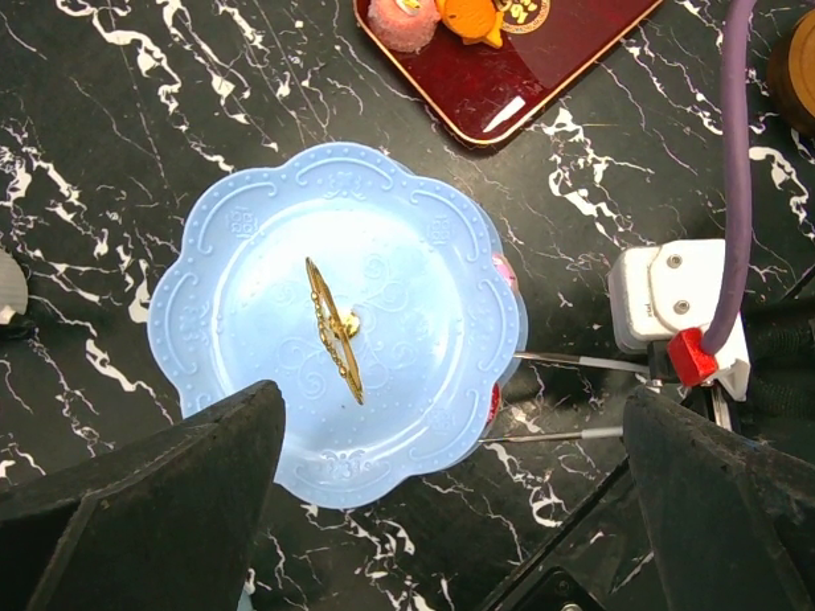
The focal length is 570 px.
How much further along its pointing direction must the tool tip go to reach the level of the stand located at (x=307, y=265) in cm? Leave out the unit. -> 9.7
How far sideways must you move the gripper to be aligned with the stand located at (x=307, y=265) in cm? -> left 6.4
